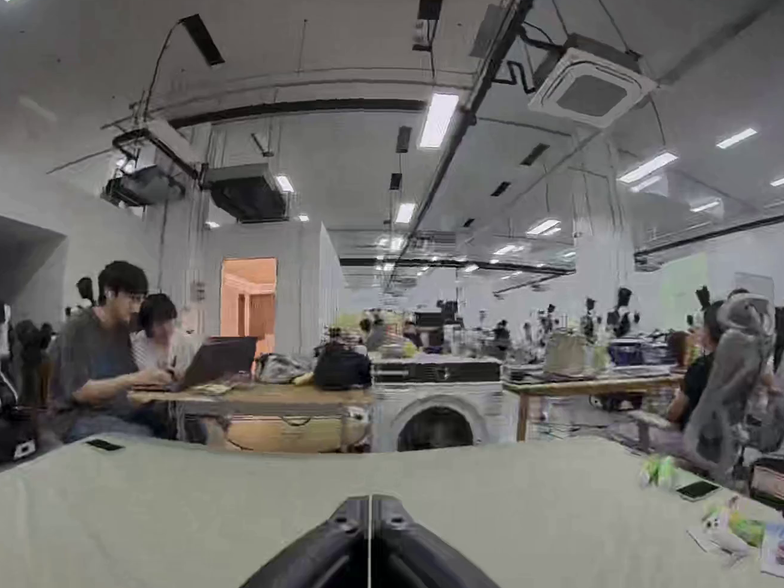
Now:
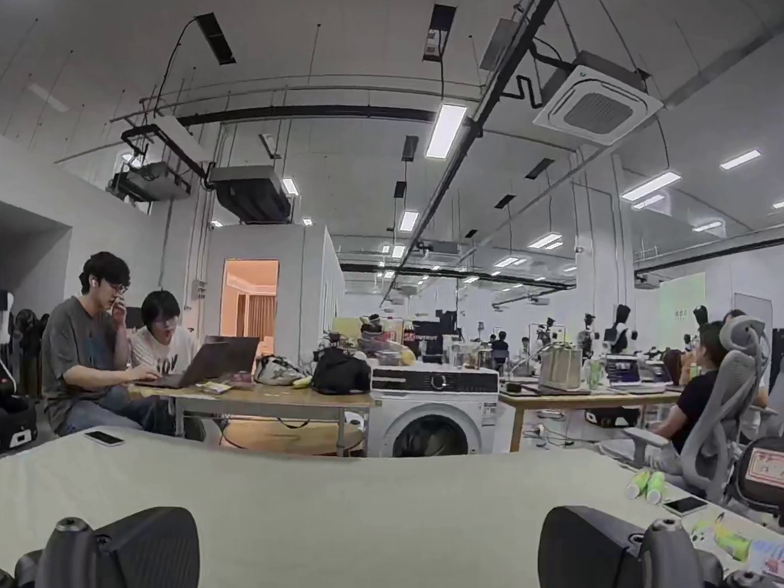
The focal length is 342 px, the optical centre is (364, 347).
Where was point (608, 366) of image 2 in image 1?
[612, 350]
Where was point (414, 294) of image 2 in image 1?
[414, 285]
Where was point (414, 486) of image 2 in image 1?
[420, 482]
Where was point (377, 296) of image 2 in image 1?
[377, 289]
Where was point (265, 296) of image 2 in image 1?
[264, 294]
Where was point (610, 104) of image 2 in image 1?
[604, 86]
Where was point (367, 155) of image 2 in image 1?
[360, 149]
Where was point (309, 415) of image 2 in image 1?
[312, 412]
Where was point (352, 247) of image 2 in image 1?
[350, 242]
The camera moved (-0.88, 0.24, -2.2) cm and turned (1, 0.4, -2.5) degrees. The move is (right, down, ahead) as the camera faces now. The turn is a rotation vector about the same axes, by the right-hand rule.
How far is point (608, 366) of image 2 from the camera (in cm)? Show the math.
Same point in image 1: (612, 350)
Lens distortion: too large to triangulate
Estimated depth: about 170.5 cm
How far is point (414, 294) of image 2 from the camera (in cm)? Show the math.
Same point in image 1: (414, 285)
Lens distortion: small
With the camera's turn undone = (414, 285) rotated by (-1, -0.4, 2.5) degrees = (414, 293)
Shift in y = 293 - 294 = -1 px, too small to triangulate
Estimated depth: about 825.2 cm
